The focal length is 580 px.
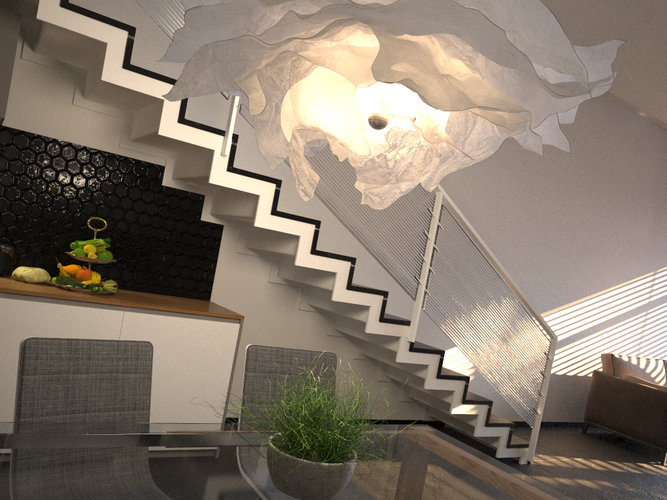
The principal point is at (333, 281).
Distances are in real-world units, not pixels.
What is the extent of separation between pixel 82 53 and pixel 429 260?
234 cm

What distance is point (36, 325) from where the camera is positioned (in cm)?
289

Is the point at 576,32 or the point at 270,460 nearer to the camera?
the point at 270,460

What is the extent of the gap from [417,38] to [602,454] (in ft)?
17.4

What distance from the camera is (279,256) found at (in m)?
4.21

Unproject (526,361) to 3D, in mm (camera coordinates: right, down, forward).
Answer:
(1477, 611, 4410)

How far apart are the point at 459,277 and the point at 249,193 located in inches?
63.1

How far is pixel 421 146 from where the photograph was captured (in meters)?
1.60

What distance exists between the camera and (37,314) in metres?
2.88

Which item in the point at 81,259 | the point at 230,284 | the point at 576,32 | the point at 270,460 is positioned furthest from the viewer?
the point at 576,32

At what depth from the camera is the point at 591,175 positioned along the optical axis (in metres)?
6.05

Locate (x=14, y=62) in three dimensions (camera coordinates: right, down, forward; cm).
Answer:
(-178, -122, 322)

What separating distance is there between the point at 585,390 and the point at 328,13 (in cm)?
631

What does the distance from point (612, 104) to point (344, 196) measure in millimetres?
4204

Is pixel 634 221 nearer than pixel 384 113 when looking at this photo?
No

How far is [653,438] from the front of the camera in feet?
18.2

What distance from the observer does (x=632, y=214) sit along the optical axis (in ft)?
21.4

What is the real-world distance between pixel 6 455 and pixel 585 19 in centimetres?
457

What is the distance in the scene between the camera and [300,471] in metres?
1.39

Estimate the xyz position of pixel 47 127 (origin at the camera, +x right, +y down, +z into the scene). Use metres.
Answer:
(-1.66, -0.89, 3.34)

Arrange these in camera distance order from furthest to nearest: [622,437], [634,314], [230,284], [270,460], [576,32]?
[634,314] → [622,437] → [576,32] → [230,284] → [270,460]

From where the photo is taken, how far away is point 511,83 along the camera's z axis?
50.7 inches

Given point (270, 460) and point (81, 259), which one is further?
point (81, 259)
